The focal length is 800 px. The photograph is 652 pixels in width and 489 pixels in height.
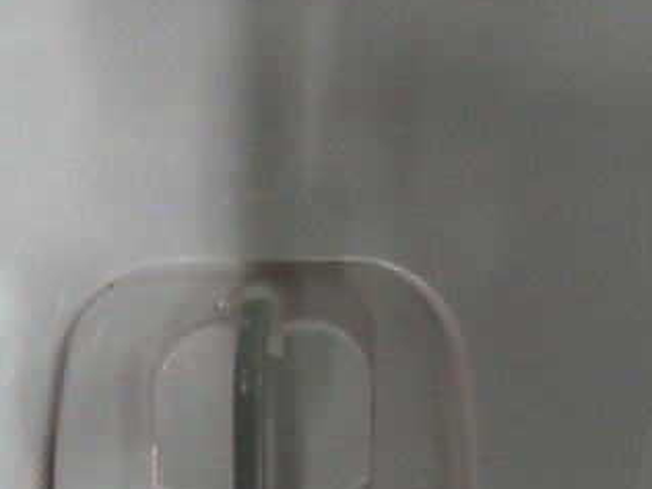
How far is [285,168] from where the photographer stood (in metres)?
0.196

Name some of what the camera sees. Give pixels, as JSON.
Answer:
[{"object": "clear handle", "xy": [246, 421]}]

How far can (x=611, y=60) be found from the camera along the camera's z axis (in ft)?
0.675

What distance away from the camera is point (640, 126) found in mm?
210

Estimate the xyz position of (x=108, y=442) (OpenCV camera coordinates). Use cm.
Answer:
(-5.4, 4.9, 19.4)

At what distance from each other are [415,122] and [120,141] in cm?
7.2

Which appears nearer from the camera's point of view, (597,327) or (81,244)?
(81,244)

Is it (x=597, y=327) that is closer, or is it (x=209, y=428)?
(x=209, y=428)

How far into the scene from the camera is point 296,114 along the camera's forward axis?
0.194 meters

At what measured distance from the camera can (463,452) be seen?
21.4cm

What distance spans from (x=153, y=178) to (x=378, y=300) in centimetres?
6.4

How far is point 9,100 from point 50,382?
0.068 meters

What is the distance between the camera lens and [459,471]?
0.701 ft

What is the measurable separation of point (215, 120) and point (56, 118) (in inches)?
1.46

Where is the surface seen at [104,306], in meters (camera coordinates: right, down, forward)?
(-0.054, 0.015, 0.194)

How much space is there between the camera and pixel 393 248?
0.204 metres

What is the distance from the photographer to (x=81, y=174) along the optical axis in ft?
0.618

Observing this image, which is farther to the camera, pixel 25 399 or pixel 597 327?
pixel 597 327
